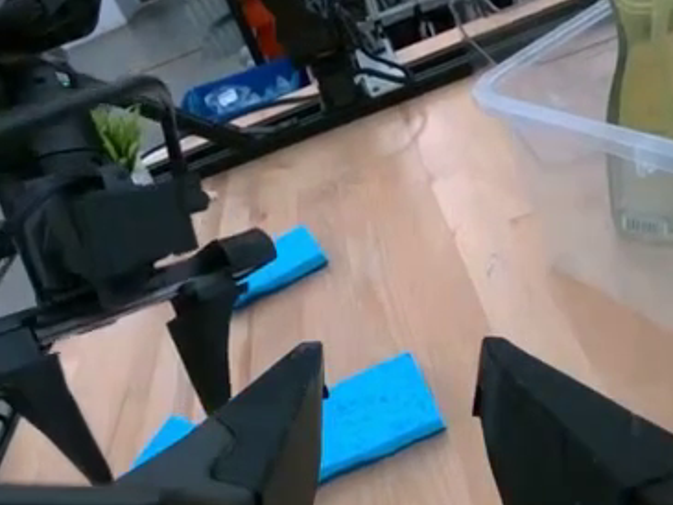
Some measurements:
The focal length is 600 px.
Determine whether point column 439, row 485 is positioned farther from the camera than point column 286, row 83. True or false?
false
Is point column 447, row 295 at a shallower depth than point column 305, row 262? True or false?
true
how far is point column 316, row 238 from point column 533, row 273 in real life
(in centimeters)
roughly 22.2 centimeters
What distance is point column 533, row 273 from the camera at? (in centimeters)
roughly 44.3 centimeters
Point column 216, row 13: less than 100 centimeters from camera? True or false?
false
the depth at point column 316, row 238? (in centimeters)
roughly 58.6 centimeters
